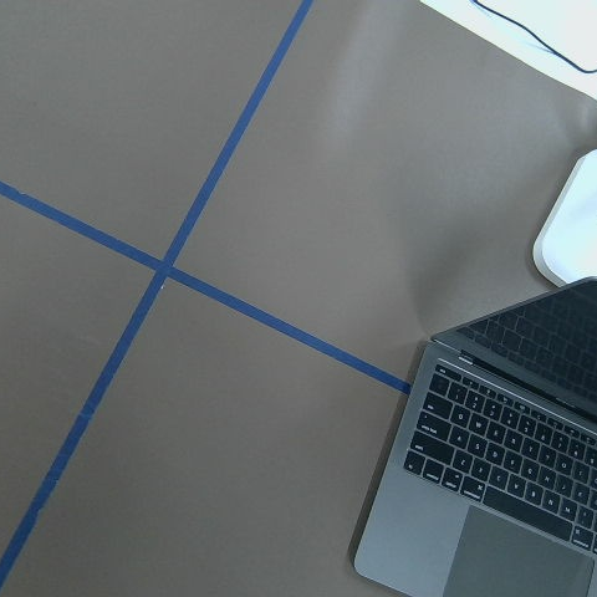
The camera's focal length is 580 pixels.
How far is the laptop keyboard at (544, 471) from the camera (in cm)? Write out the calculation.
Physical size ≈ 10.2 cm
Edge pixels: (523, 521), (566, 424)
Size in the image = √((566 − 523)² + (521 − 424)²) = 106 px
Distance from the camera = focal length × physical size / size in the image = 580 × 10.2 / 106 = 55.8 cm
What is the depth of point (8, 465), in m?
0.442
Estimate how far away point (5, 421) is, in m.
0.448
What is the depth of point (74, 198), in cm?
49.6
